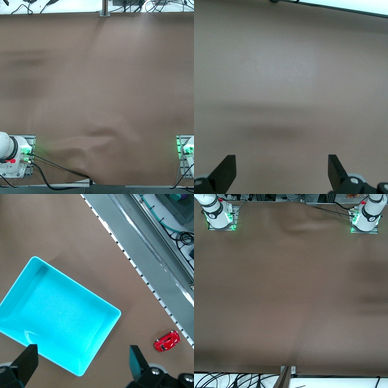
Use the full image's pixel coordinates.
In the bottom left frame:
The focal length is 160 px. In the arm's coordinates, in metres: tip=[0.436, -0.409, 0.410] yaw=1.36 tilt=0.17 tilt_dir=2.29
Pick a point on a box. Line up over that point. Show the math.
Box: pixel (6, 303)
Where the gripper would land: (80, 310)
Error right in the picture ~ -0.225 m
Error up in the picture ~ 0.035 m
Picture right, in the arm's axes = (cos(yaw), sin(yaw)) = (cos(1.36), sin(1.36)) = (0.209, 0.978)
Picture up, in the arm's axes = (-sin(yaw), cos(yaw)) = (-0.978, 0.209)
Move = error right * picture right + error up * picture up = -0.225 * (0.209, 0.978) + 0.035 * (-0.978, 0.209) = (-0.081, -0.213) m
New position = tip + move = (0.436, -0.409) + (-0.081, -0.213) = (0.355, -0.622) m
Length of the move = sqrt((-0.081)**2 + (-0.213)**2) = 0.228 m
Lined up before the move (within 0.02 m)? 0.228 >= 0.02, so no
